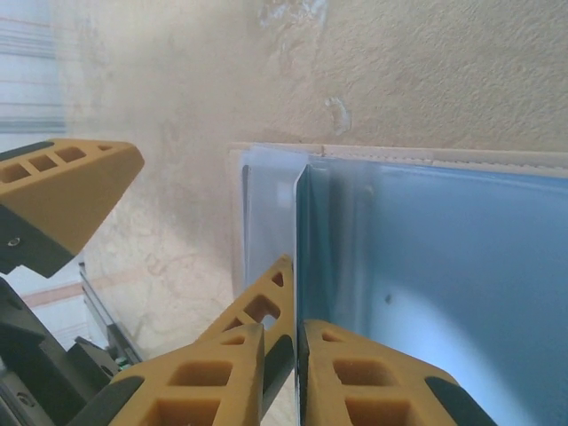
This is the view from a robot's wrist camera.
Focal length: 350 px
Question: What's the camera's distance to point <252, 160>? Tell me briefly.
Answer: 16.8 centimeters, roughly.

Question: Compare the depth of point <287, 157> and point <51, 113>. Which is farther? Tell me briefly.
Answer: point <51, 113>

Question: Which is the closer of the two, point <27, 196> or point <374, 123>? Tell me briefly.
Answer: Closer: point <374, 123>

Question: Point <395, 85> — depth? Tell me briefly.
Answer: The depth is 10.6 centimeters.

